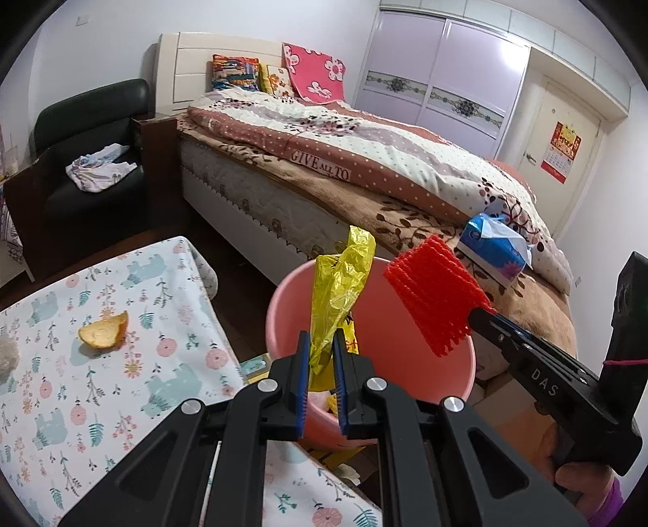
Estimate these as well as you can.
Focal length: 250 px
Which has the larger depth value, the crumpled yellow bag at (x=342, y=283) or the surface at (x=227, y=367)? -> The surface at (x=227, y=367)
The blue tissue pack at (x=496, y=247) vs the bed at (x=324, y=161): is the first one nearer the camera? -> Yes
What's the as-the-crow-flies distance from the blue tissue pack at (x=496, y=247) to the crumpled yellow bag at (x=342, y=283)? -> 38.0 cm
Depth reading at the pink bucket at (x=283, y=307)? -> 24.5 cm
